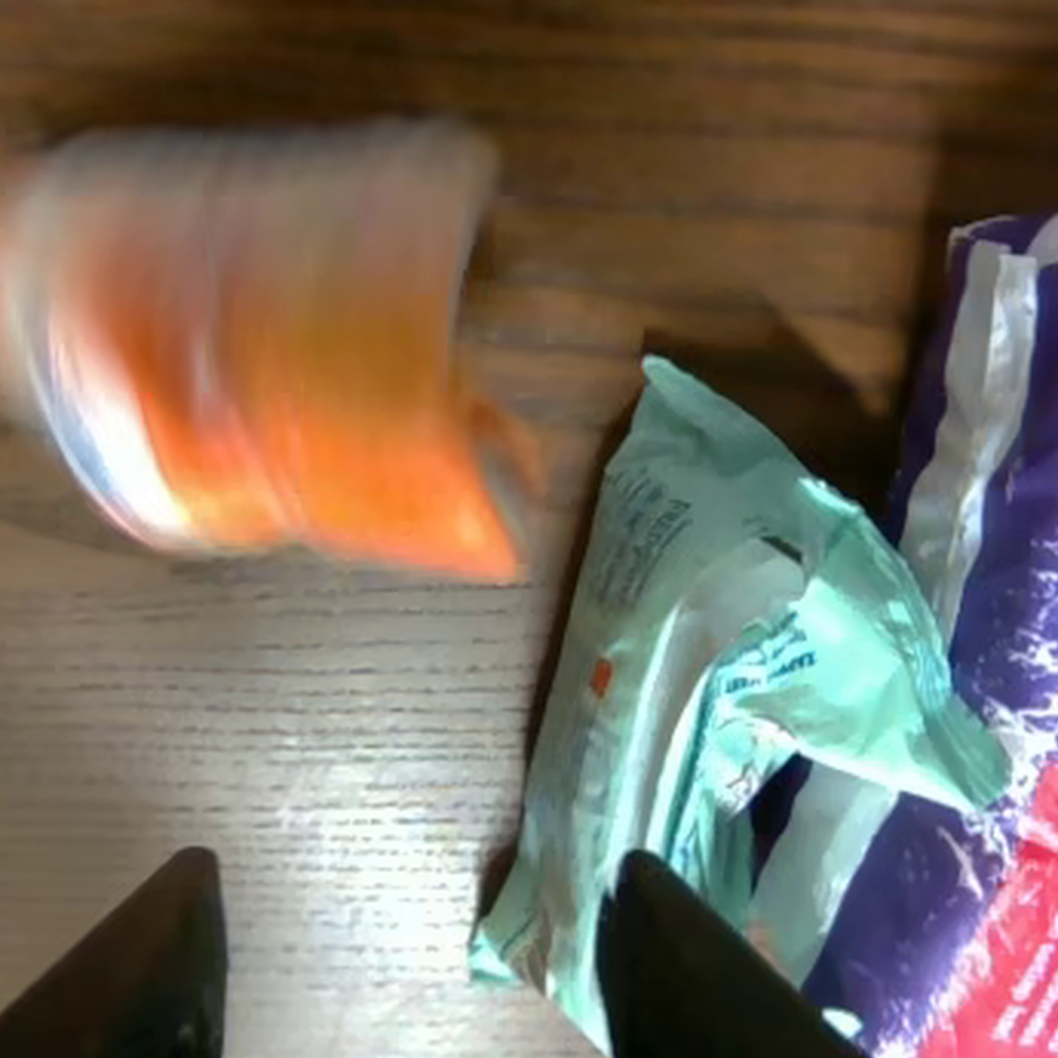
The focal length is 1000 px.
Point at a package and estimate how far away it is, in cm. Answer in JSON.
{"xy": [332, 409], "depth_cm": 15.2}
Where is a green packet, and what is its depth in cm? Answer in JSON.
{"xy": [749, 639], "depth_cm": 13.1}
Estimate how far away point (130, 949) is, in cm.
7.3
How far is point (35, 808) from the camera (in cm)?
19.2
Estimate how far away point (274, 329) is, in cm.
15.1
